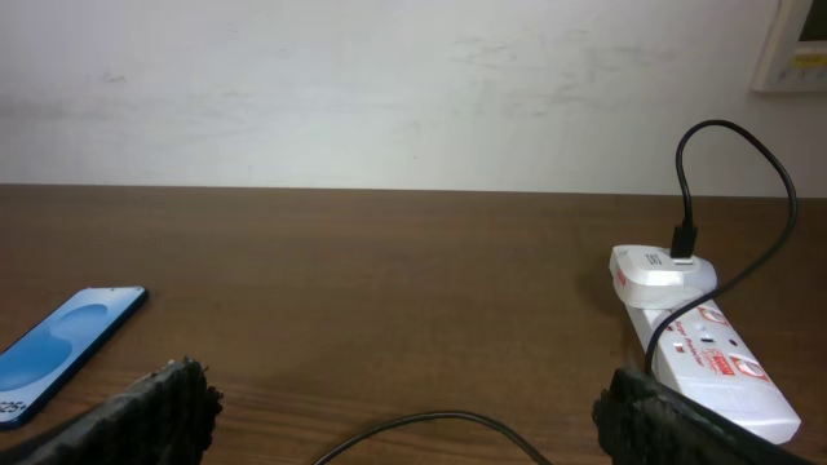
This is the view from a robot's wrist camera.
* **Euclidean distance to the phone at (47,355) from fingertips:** 40.1 cm
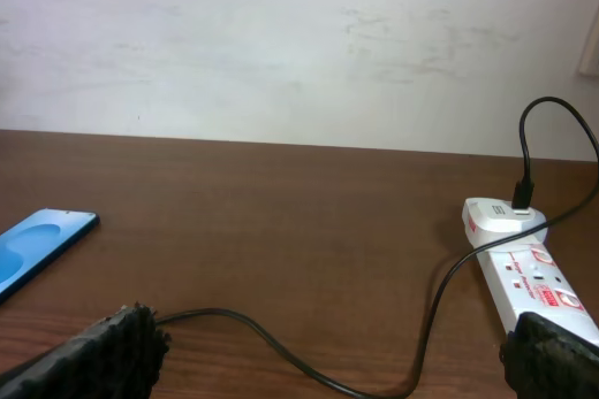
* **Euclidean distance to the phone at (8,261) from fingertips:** 39.6 cm
